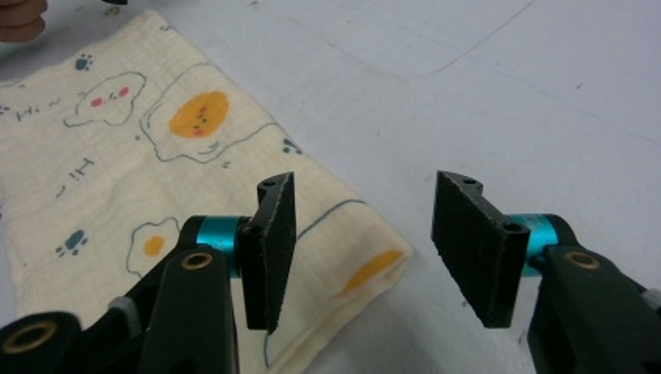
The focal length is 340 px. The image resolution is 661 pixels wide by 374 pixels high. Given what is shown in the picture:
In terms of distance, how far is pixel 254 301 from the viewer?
7.4 cm

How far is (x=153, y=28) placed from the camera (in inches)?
10.86

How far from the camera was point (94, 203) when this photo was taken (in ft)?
0.598

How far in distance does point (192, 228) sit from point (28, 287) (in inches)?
5.66

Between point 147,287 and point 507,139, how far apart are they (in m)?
0.145

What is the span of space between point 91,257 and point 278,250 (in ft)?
0.431

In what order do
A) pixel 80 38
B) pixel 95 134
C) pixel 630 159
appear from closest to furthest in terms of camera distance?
1. pixel 630 159
2. pixel 95 134
3. pixel 80 38

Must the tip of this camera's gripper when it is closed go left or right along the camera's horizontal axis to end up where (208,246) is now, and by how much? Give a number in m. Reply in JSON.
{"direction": "left", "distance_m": 0.035}

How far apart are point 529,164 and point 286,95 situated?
12.9 centimetres

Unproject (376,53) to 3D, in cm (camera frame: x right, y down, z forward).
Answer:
(2.7, -7.8, 19.8)

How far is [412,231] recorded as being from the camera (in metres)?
0.134

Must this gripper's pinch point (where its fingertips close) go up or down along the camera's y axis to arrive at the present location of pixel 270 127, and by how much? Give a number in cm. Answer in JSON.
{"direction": "up", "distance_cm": 3.9}

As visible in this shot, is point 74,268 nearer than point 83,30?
Yes

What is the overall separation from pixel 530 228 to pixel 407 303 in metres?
0.059

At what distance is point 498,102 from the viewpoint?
0.159 metres

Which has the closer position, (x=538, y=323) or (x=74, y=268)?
(x=538, y=323)

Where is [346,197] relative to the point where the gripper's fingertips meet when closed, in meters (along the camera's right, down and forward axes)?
(-0.002, -0.002, 0.034)

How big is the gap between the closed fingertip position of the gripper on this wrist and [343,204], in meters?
0.032

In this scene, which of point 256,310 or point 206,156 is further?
point 206,156

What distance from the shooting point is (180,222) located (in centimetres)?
16.1

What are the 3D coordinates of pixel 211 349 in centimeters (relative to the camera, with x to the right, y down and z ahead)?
(-1.7, 2.3, 4.8)

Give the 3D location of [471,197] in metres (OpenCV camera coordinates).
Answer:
(0.034, 0.003, 0.080)

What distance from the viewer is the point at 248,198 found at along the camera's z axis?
0.160m

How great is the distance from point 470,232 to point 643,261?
0.258 feet

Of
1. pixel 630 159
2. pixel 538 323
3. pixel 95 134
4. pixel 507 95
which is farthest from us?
pixel 95 134

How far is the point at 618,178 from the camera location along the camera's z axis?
12.7 cm

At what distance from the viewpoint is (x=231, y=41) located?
0.241 m
